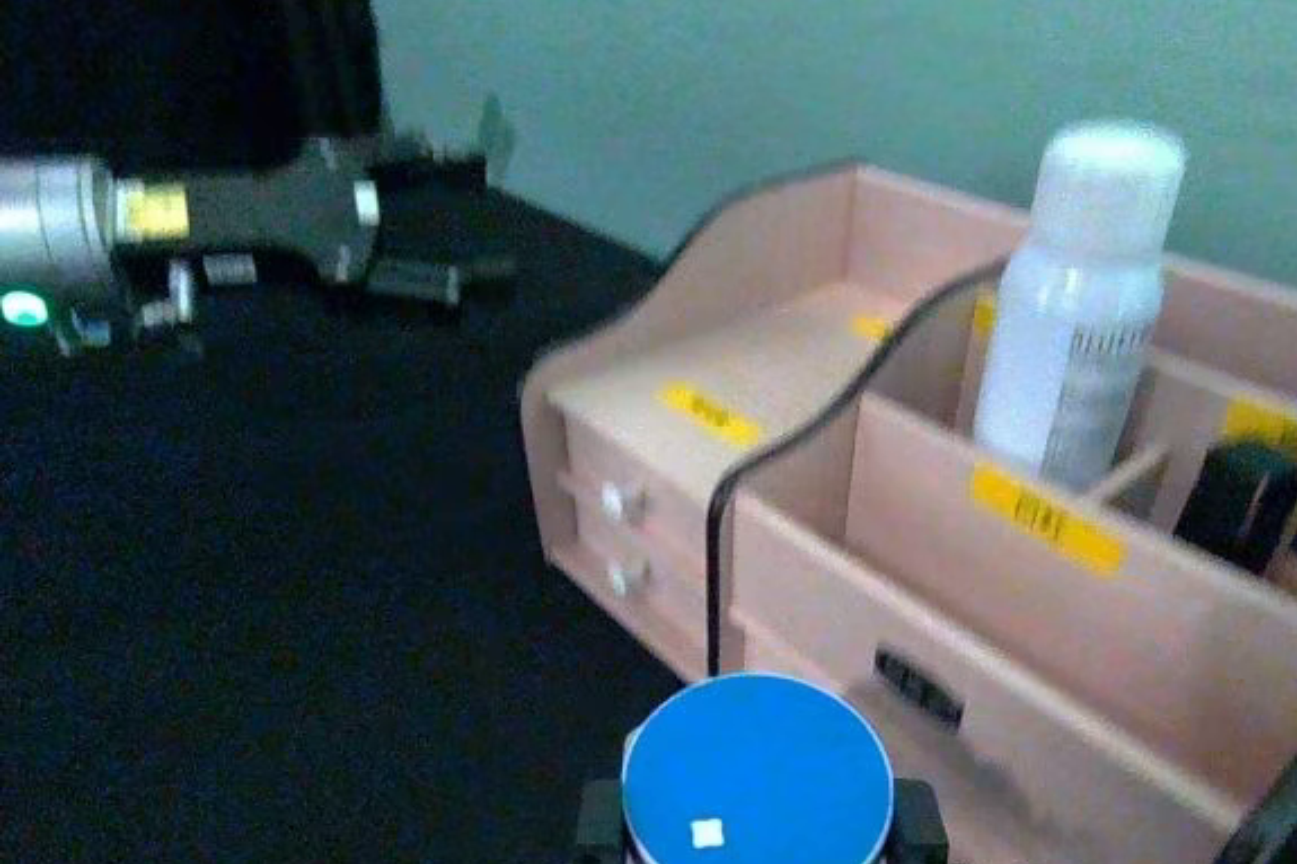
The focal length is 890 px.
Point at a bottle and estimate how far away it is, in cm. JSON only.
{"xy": [1079, 292], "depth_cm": 23.8}
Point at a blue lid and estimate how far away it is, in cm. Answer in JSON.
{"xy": [763, 754], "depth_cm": 15.2}
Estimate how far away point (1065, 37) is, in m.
0.397
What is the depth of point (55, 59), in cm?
74.7
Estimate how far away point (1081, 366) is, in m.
0.246
